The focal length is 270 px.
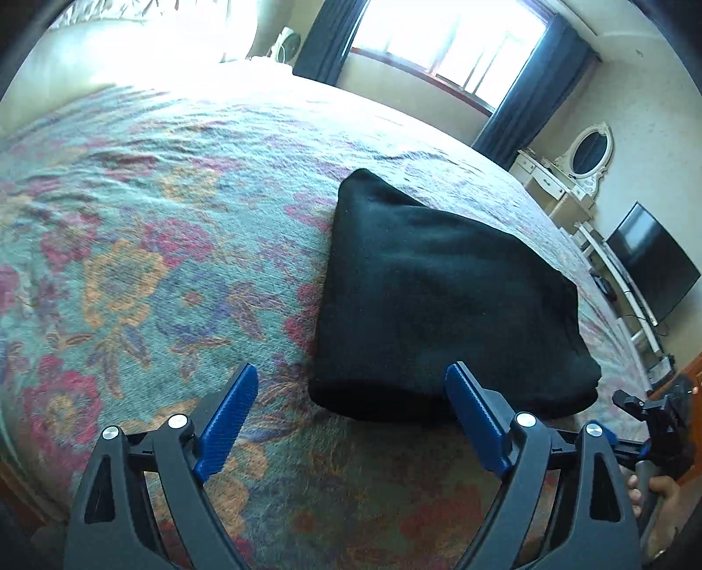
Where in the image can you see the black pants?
(443,298)

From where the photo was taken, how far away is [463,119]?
8.241 feet

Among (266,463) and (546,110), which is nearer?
(266,463)

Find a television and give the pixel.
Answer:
(653, 259)

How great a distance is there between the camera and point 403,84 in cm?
232.8

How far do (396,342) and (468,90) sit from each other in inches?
140.59

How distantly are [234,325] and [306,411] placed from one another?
73mm

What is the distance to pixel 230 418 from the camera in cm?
8.2

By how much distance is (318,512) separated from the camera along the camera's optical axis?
0.108 meters

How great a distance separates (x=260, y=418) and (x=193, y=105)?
2.172ft

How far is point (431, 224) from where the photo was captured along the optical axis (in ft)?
0.892

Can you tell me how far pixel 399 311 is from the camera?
6.84 inches

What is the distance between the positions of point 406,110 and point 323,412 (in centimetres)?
333.2

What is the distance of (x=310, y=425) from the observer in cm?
14.2

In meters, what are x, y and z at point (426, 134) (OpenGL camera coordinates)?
(0.334, 0.708, -1.001)

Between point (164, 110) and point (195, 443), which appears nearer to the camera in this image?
point (195, 443)

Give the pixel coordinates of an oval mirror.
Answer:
[589,154]

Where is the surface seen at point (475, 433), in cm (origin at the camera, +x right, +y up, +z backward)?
(4.4, -4.9, -7.8)

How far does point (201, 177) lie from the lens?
257mm

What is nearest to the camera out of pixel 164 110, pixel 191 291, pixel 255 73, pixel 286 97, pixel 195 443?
pixel 195 443

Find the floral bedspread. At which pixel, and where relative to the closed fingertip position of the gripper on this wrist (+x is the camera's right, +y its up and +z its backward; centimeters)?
[145,246], offset (-17.0, 7.5, -4.0)
